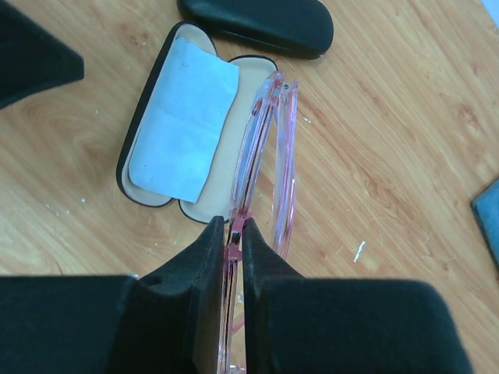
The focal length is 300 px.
Prompt: In the real world, how long is the light blue cloth at pixel (x=195, y=89)? Answer in centimeters.
Response: 13.5 centimeters

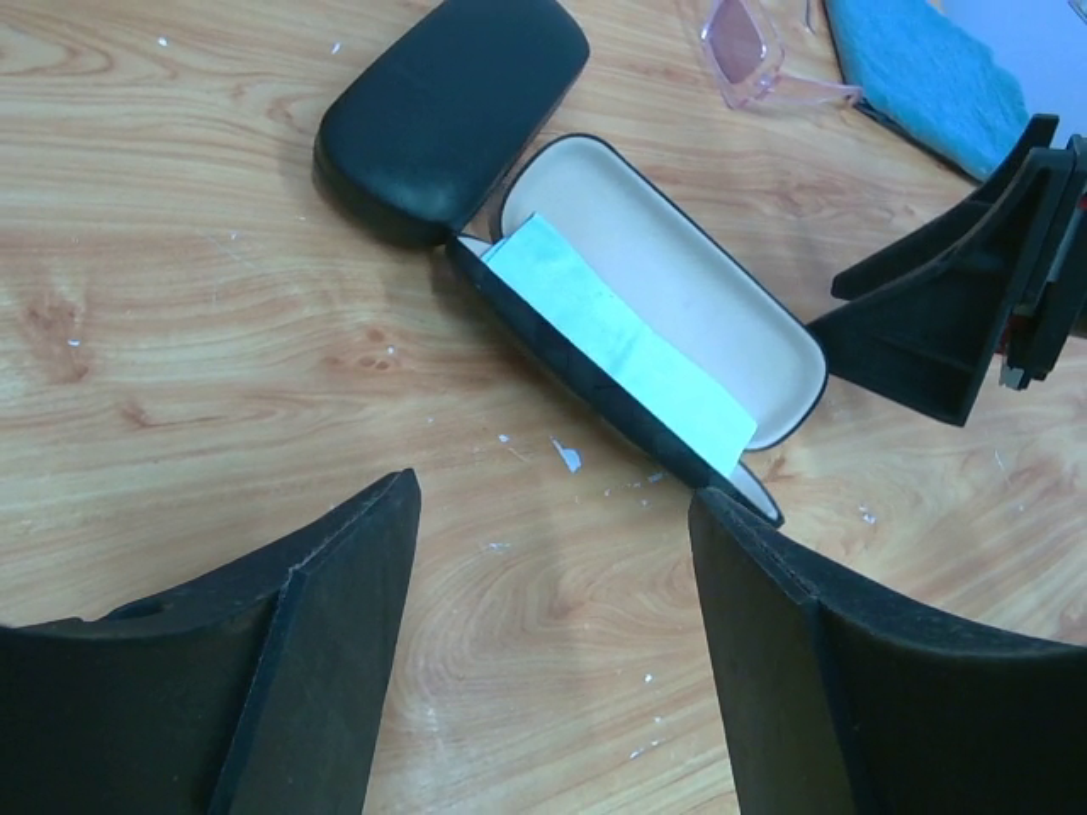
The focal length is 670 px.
Prompt: In the real world, how long is the small light blue cloth at pixel (x=534, y=262)? Answer in centimeters.
Response: 11.9 centimeters

